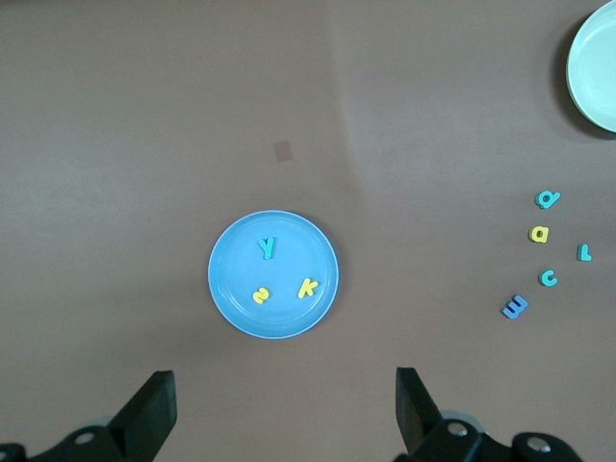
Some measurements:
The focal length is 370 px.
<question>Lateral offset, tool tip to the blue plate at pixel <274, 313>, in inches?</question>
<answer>1.9 in left, approximately.</answer>
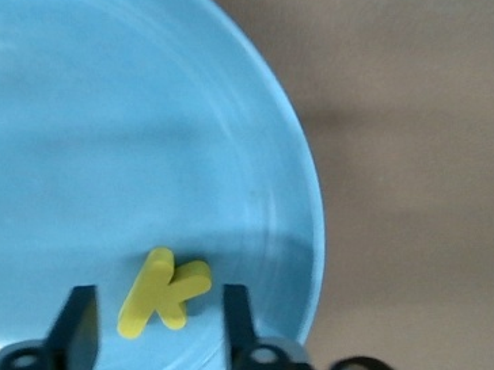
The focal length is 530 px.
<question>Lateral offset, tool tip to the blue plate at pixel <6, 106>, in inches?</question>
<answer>1.8 in left, approximately.</answer>
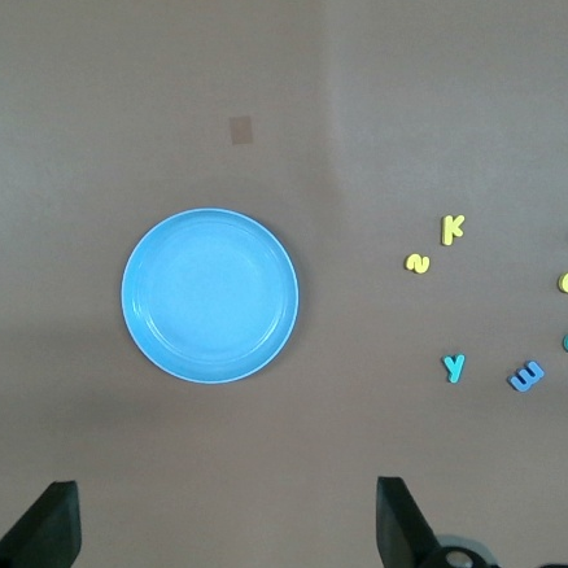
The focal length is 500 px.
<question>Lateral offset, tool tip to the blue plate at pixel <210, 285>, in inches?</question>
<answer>2.0 in left, approximately.</answer>
